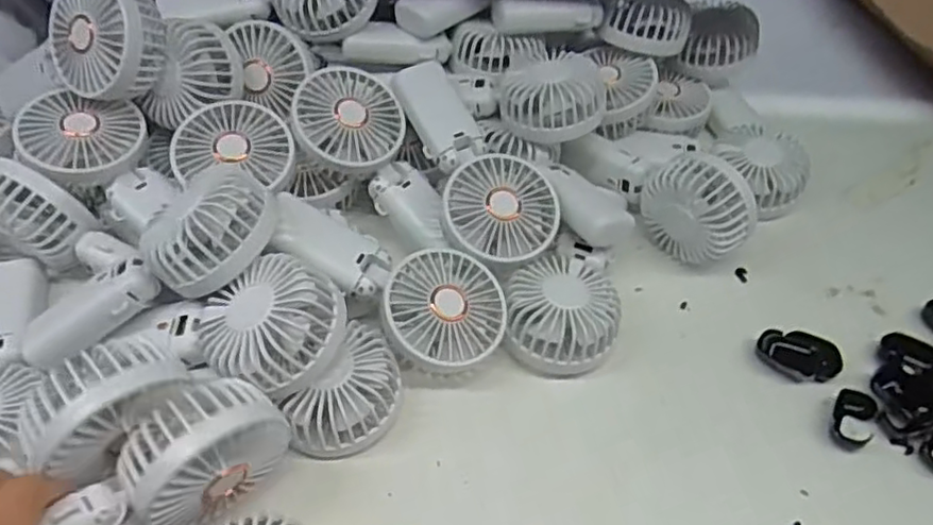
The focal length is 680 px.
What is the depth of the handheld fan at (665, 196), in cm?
56.4
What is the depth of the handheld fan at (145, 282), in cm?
43.9
